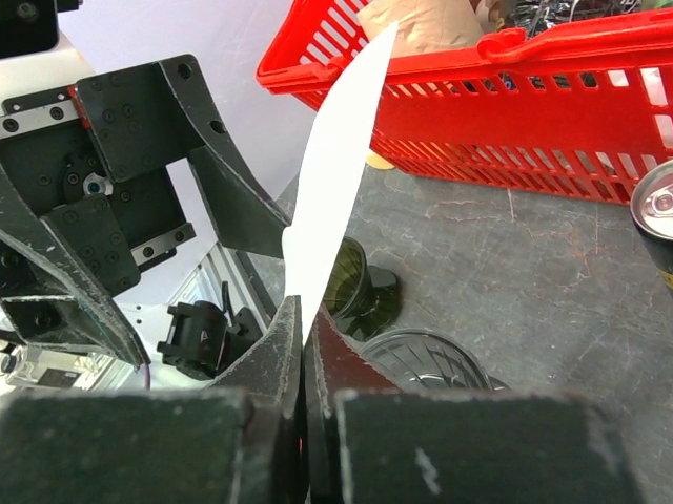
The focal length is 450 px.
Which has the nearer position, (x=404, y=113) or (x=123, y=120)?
(x=123, y=120)

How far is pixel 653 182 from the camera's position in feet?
0.876

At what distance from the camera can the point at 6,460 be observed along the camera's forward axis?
3.0 cm

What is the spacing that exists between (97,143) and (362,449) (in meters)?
0.219

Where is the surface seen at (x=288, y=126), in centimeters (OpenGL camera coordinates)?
(-8.6, 22.3, -80.0)

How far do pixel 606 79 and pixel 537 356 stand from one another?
244 millimetres

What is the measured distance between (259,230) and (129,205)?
0.242 feet

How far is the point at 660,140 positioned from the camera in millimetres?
291

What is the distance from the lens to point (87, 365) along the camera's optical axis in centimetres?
97.8

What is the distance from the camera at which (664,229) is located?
9.97 inches

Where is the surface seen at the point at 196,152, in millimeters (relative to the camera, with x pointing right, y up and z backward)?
(-71, 50, -223)

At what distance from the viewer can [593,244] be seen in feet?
1.378

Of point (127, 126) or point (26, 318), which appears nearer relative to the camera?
point (26, 318)

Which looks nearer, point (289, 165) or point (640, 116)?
point (640, 116)

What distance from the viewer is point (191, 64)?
22.5 cm

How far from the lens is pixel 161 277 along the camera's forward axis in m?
0.863
